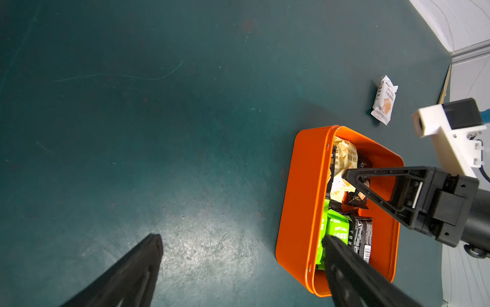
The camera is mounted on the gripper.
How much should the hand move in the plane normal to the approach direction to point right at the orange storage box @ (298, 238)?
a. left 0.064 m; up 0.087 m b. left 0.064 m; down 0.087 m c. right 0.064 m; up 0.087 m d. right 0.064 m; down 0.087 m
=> d.
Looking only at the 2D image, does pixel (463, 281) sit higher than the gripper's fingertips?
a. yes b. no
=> b.
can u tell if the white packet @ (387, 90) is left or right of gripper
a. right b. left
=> a.
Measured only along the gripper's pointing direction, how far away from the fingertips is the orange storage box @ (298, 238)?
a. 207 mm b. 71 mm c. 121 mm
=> b.
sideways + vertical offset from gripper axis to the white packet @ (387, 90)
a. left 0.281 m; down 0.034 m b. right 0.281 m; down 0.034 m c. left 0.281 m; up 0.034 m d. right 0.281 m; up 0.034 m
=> d.
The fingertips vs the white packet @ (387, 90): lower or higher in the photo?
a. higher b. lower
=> b.
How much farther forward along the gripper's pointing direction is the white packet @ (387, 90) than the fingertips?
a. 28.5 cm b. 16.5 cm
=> a.
